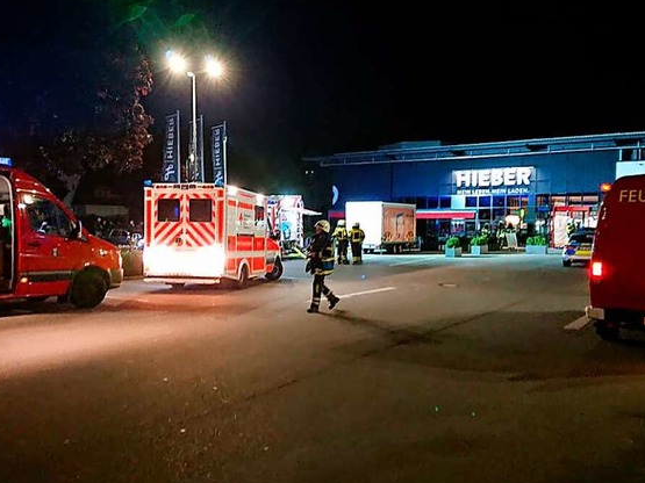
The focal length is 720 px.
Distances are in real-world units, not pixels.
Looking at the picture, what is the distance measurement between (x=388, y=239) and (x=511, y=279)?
18730mm

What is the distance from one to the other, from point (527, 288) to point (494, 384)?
11397mm

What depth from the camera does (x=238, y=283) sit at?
17564 millimetres

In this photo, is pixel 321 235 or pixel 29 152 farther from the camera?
pixel 29 152

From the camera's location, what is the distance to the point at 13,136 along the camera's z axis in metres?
18.9

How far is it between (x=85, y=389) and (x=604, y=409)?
16.2ft

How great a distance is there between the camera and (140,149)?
23.1m

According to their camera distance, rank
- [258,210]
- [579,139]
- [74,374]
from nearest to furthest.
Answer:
[74,374] < [258,210] < [579,139]

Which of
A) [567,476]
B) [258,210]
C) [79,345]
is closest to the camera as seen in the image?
[567,476]

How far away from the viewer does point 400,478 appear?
4.71 metres

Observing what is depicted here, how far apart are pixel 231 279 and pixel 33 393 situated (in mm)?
10015

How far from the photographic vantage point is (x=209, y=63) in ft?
81.2

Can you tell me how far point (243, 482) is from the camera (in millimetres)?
4629

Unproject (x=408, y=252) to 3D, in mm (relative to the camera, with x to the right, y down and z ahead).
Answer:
(5198, 668, 43204)

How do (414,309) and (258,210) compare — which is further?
(258,210)

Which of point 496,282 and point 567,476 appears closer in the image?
point 567,476

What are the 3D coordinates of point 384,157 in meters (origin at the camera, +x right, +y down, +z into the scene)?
(5.05, -6.91, 58.67)

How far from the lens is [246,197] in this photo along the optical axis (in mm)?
17962

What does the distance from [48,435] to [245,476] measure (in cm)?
184

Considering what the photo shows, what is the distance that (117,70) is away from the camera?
783 inches

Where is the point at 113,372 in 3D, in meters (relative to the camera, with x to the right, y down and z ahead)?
(-2.29, 1.43, 7.84)

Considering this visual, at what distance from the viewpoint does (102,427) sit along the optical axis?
5.82 metres

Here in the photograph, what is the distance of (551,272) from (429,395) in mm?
19080
